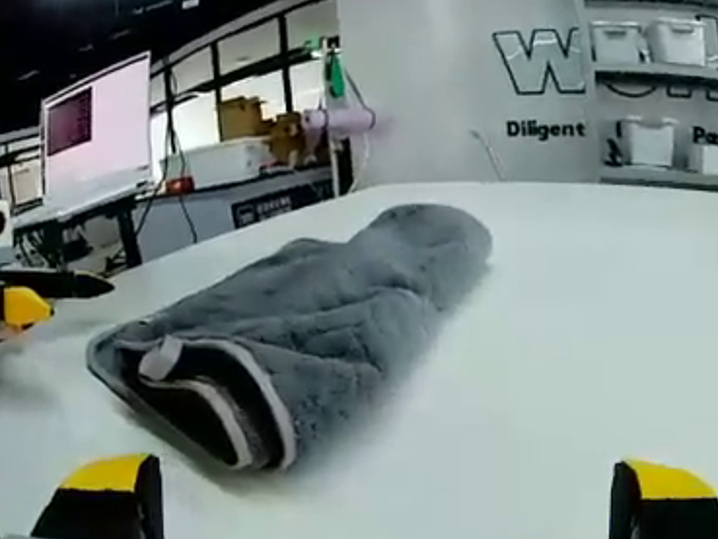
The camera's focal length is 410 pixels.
Check whether the distance from the camera to pixel (448, 236) exceeds 0.2 m. Reply YES or NO. Answer: YES
Check whether the distance from the camera to pixel (178, 195) exceeds 1 m. Reply YES or NO. Answer: YES
Check whether the distance from the camera to pixel (226, 222) exceeds 1 m. Reply YES or NO. Answer: YES
Check whether the distance from the camera to pixel (639, 193) exceeds 1.9 m. Reply YES or NO. Answer: NO
